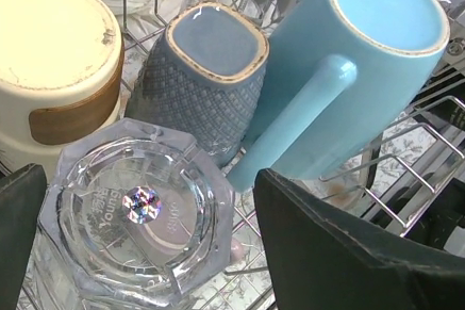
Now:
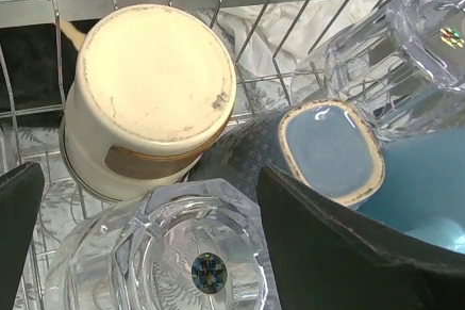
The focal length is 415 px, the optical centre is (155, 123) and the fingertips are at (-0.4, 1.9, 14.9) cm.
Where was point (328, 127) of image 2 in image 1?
[207, 24]
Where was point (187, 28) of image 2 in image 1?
out of view
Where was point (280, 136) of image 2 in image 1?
[170, 44]
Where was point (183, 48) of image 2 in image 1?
[57, 7]
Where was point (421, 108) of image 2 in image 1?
out of view
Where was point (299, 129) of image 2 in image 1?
[184, 34]
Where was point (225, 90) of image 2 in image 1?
[108, 27]
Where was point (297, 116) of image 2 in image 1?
[178, 24]
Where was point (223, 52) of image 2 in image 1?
out of view
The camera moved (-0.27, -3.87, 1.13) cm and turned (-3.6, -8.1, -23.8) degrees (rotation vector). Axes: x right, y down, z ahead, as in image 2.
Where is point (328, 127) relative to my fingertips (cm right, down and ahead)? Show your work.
In image 1: (207, 24)
Lens distortion: small
Corrected for the turn = (207, 24) rotated by (3.6, 8.1, 23.8) degrees = (311, 36)
Parallax in y = 36 - 127 = -91 px
Pixels from centre = 36 - 123 = -87 px
Depth = (focal length * move down - pixels from centre * move ahead) / parallax = (415 * (-3.87) - (-87) * 1.13) / (-91) = (-1606.05 - (-98.31)) / (-91) = -1507.74 / (-91) = 16.6 cm
Right of the camera = (x - centre x) * depth / focal length = (328 - 155) * 16.6 / 415 = 6.9 cm
Down from the camera = (y - centre y) * depth / focal length = (127 - 123) * 16.6 / 415 = 0.2 cm
From the fingertips = (right, down, depth) - fingertips = (6.9, 0.2, 16.6) - (-0.4, 1.9, 14.9) = (7.3, -1.7, 1.7) cm
Between the fingers? no
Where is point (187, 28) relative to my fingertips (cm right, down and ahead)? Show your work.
In image 1: out of view, so can't triangulate
Estimated depth ≈ 17.1 cm
Right of the camera = (x - centre x) * depth / focal length = (187 - 155) * 17.1 / 415 = 1.3 cm
Down from the camera = (y - centre y) * depth / focal length = (28 - 123) * 17.1 / 415 = -3.9 cm
From the fingertips = (right, down, depth) - fingertips = (1.3, -3.9, 17.1) - (-0.4, 1.9, 14.9) = (1.7, -5.8, 2.2) cm
Between the fingers? no
